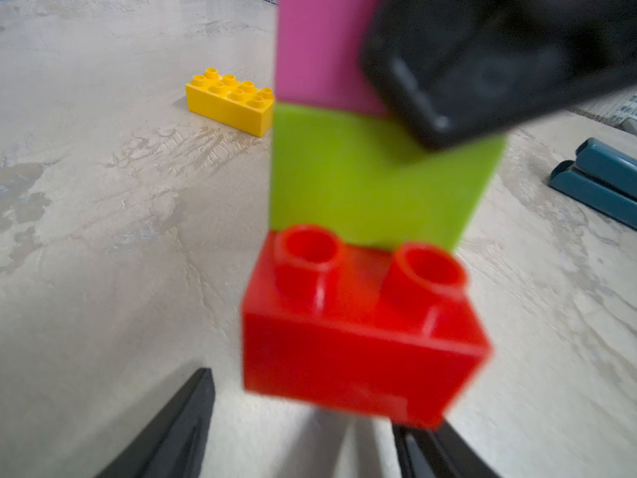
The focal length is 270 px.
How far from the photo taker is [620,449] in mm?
118

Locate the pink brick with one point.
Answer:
(319, 54)

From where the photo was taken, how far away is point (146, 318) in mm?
105

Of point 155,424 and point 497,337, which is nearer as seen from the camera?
point 155,424

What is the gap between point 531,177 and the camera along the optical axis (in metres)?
0.24

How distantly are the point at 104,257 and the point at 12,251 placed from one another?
0.123ft

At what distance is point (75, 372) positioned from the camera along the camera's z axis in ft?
0.29

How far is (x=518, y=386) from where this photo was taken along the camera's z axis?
124 millimetres

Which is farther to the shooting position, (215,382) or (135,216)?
(135,216)

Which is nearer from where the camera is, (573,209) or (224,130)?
(224,130)

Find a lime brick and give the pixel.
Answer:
[368, 178]

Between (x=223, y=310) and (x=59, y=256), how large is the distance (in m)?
0.08

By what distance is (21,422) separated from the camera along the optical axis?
7.9cm

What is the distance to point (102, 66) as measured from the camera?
0.699 feet

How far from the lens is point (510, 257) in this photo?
0.17m

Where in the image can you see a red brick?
(356,331)

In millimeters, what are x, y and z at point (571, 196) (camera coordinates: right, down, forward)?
(209, -33, 233)

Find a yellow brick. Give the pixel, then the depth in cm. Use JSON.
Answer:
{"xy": [229, 101], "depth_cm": 19.1}

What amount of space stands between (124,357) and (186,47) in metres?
0.30

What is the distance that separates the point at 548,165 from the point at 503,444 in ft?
0.84

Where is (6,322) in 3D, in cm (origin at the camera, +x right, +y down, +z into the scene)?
(-11.6, 2.9, 9.3)
